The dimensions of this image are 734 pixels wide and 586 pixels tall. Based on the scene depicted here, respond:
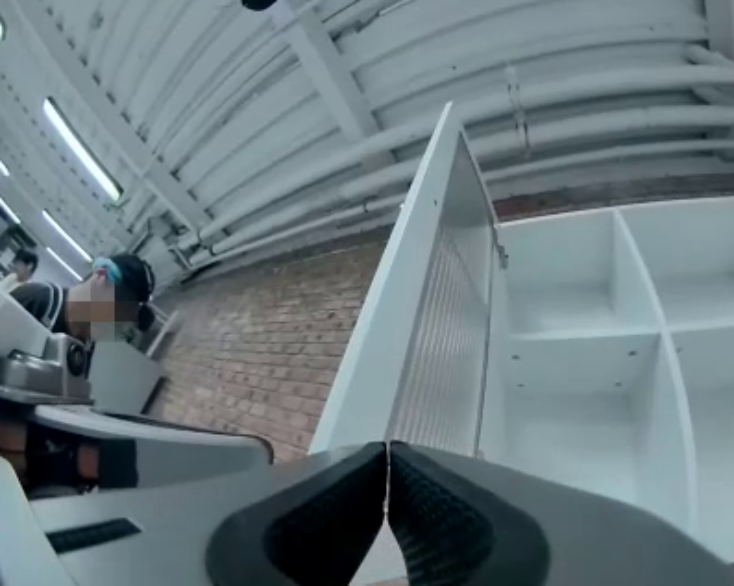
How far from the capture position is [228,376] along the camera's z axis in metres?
1.345

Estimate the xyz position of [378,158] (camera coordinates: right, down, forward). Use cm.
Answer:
(5.3, -74.9, 147.0)

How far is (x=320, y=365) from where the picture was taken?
1065 mm

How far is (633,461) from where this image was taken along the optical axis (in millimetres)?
346

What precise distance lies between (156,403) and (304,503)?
2.185 metres

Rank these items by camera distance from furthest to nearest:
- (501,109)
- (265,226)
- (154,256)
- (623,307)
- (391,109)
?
(154,256), (265,226), (391,109), (501,109), (623,307)

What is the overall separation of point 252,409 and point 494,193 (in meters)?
1.470

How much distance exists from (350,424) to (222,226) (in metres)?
2.174

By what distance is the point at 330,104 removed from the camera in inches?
49.29

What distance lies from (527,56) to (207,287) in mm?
2886

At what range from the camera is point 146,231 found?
2.556 metres

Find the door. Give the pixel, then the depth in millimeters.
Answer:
(418,315), 209 millimeters

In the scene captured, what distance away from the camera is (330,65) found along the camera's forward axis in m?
1.155

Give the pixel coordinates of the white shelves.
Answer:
[688, 339]

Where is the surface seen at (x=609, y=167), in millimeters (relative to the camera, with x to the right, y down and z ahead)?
(1065, -578, 934)

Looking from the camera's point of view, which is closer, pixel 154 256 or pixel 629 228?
pixel 629 228

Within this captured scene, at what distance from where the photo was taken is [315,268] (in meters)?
1.609

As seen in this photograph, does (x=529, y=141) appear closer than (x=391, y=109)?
Yes

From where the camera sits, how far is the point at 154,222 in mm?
2585
